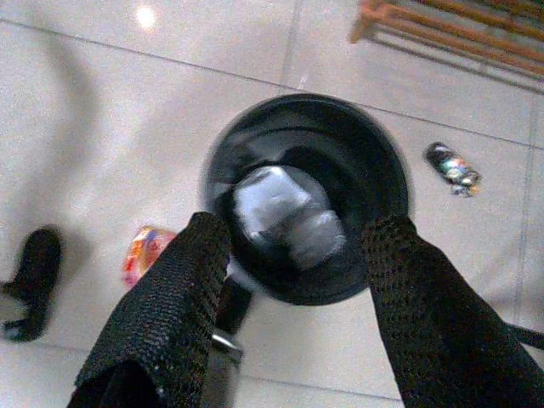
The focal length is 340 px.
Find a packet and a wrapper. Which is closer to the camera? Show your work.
Packet: pixel (144, 252), depth ≈ 58.6 cm
Wrapper: pixel (453, 168), depth ≈ 67.0 cm
Comparison: 58.6 < 67.0
Closer: packet
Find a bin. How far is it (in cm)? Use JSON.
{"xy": [388, 183], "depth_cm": 43.1}
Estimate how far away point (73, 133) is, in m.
0.61
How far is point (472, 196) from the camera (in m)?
0.68
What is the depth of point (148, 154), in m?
0.62
